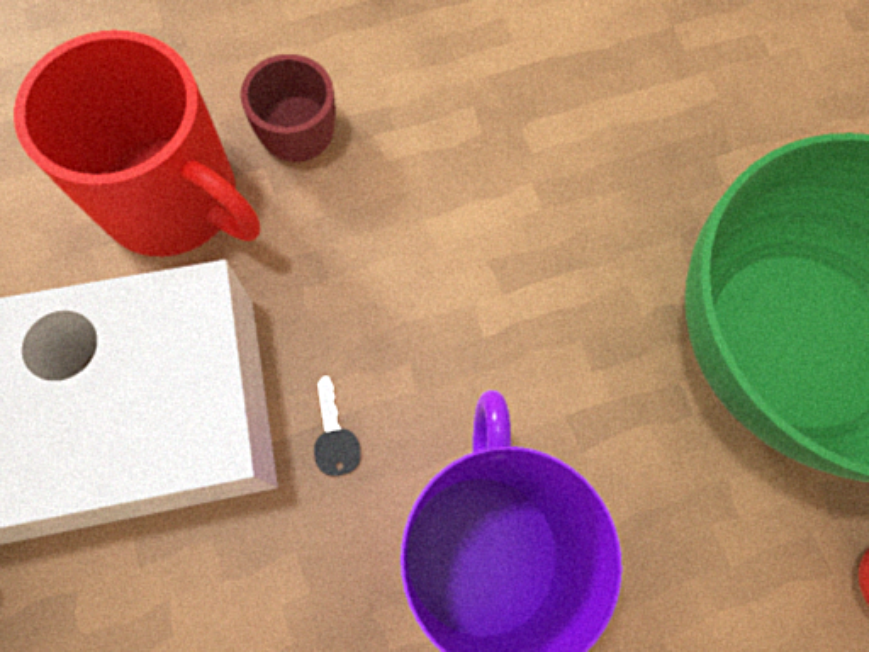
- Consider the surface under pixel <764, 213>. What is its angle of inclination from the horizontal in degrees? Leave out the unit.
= 60
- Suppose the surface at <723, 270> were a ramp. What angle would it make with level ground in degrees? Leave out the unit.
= 48
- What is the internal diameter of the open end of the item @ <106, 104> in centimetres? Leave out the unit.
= 7.5
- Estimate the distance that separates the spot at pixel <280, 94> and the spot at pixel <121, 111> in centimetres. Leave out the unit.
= 9.1
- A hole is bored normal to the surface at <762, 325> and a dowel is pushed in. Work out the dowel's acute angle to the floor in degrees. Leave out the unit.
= 90
